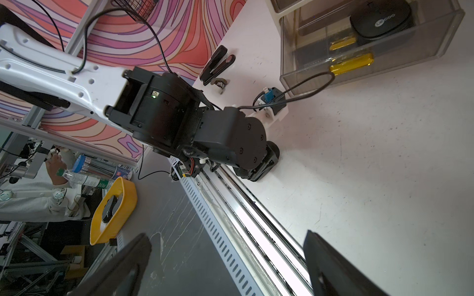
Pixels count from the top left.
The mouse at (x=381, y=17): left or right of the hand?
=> Should be right.
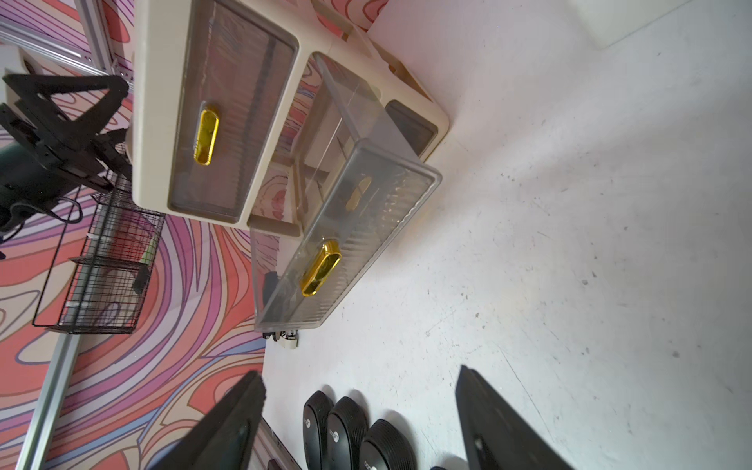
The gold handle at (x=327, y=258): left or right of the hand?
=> Should be left.
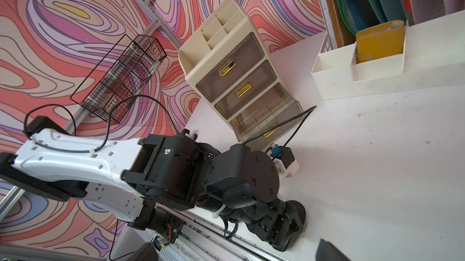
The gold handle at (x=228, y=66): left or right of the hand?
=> Should be left.
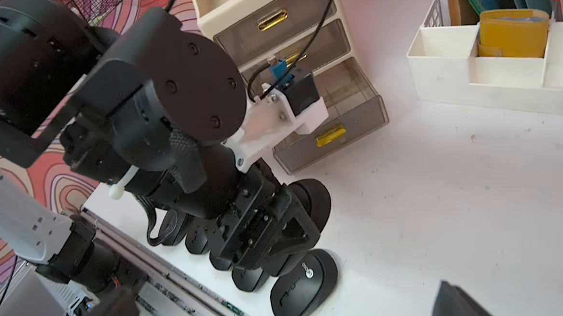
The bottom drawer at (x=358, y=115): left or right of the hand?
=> Should be right.
